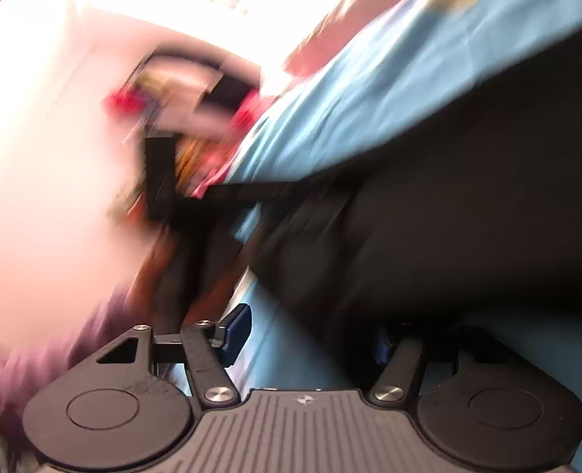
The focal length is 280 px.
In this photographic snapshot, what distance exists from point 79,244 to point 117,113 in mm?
1100

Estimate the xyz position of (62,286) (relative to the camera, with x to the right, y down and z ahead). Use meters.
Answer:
(-1.726, 0.356, 1.647)

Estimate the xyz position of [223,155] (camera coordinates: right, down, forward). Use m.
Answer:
(-0.530, -0.635, 2.165)

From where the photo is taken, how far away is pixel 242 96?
86.27 inches

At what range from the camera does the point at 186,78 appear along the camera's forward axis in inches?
78.31

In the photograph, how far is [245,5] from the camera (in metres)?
1.664

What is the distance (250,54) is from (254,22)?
27.7 cm

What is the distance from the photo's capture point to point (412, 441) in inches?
1.60

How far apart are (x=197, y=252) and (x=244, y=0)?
2303 mm

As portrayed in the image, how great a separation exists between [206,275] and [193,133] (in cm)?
216.5

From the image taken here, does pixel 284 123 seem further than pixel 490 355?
Yes

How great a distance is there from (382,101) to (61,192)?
2403 mm

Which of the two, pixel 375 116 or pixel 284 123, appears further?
pixel 284 123

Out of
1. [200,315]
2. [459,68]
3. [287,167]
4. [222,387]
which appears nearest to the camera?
[222,387]

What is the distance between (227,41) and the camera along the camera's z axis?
1858 mm

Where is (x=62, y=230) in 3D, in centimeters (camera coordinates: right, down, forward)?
(-175.1, -5.7, 170.0)

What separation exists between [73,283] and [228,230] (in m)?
2.171

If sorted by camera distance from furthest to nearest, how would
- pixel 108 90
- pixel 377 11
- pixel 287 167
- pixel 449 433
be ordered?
pixel 108 90 → pixel 377 11 → pixel 287 167 → pixel 449 433

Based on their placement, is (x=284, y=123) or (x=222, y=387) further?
(x=284, y=123)

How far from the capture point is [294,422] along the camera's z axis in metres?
0.049

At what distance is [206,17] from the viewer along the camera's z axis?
1706 mm

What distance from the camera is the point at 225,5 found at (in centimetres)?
165.4

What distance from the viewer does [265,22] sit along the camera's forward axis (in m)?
1.768
